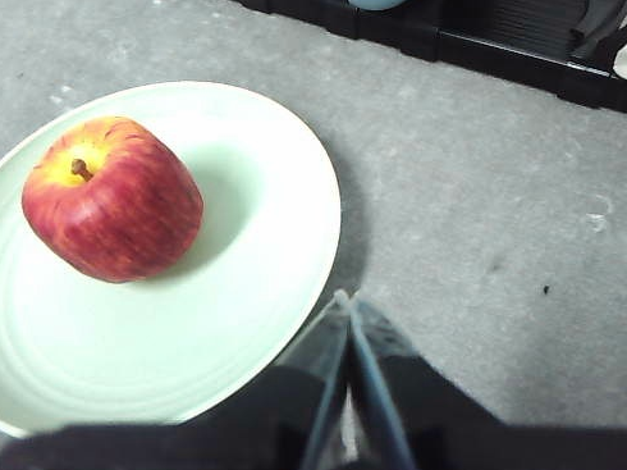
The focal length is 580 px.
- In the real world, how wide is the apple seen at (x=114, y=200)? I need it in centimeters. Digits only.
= 7
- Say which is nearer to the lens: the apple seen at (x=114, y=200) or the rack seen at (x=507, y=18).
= apple
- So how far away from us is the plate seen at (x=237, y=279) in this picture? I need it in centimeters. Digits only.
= 28
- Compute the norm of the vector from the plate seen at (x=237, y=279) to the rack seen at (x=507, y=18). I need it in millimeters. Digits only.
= 233
